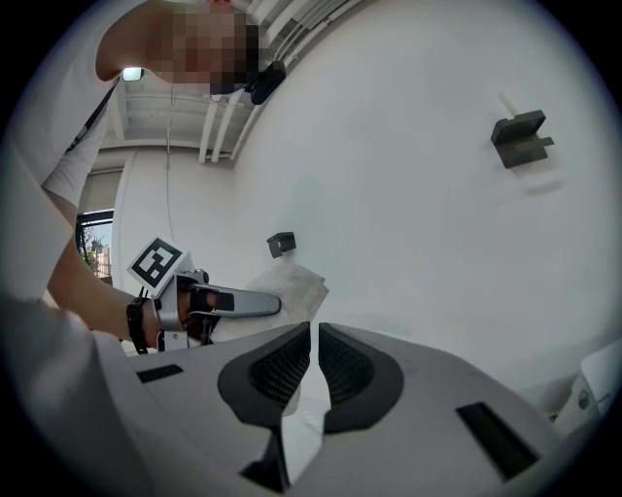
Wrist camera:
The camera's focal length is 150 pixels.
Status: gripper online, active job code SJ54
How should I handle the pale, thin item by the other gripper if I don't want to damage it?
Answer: Hold it gently, without pulling hard.
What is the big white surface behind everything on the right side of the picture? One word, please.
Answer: Wall
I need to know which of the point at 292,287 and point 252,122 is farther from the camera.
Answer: point 252,122
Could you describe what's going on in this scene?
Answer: A person in a white top leans in from the left, with a handheld gripper at their hand next to something pale and thin. Another gripper with dark ridged jaws fills the bottom of the view. Behind them is a plain white wall with two small dark fixtures on it, and pipes run along the ceiling.
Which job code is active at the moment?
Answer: It's SJ54.
